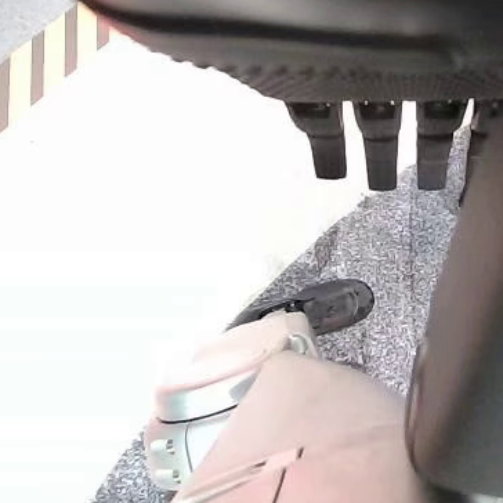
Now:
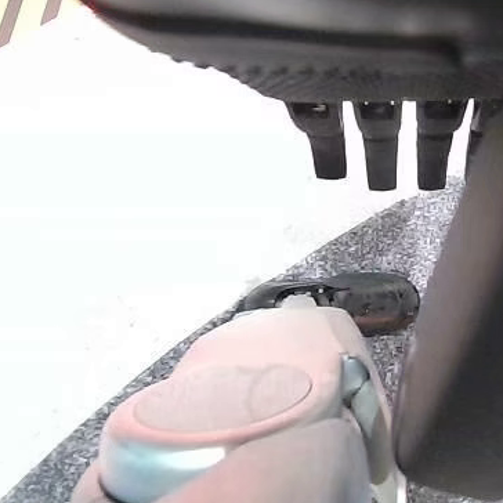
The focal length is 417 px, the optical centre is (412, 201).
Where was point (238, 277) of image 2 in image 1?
[223, 309]
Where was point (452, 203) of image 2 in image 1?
[383, 212]
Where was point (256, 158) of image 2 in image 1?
[215, 211]
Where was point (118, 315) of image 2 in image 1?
[132, 362]
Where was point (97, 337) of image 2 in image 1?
[120, 383]
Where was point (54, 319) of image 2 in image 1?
[81, 378]
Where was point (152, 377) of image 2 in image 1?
[173, 403]
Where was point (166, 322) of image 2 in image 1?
[173, 358]
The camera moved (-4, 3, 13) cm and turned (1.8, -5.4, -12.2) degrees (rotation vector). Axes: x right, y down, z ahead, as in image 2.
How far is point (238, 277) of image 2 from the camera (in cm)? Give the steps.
In image 1: (223, 309)
Lens distortion: small
Corrected for the turn = (223, 309) rotated by (-1.8, 5.4, 12.2) degrees = (248, 281)
Parallax in x = 248 − 238 = 10 px
Pixels from centre = 248 − 412 = -164 px
Depth = (focal length × move right − pixels from centre × move ahead) / parallax = (417 × (-4) − (-164) × 13) / 10 = (-1668 − (-2132)) / 10 = 464 / 10 = 46.4 cm
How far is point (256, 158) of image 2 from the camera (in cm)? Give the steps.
In image 1: (215, 211)
Lens distortion: small
Corrected for the turn = (215, 211) rotated by (-1.8, 5.4, 12.2) degrees = (262, 187)
Parallax in y = 187 − 158 = 29 px
Pixels from centre = 187 − 201 = -14 px
Depth = (focal length × move down − pixels from centre × move ahead) / parallax = (417 × 3 − (-14) × 13) / 29 = (1251 − (-182)) / 29 = 1433 / 29 = 49.4 cm
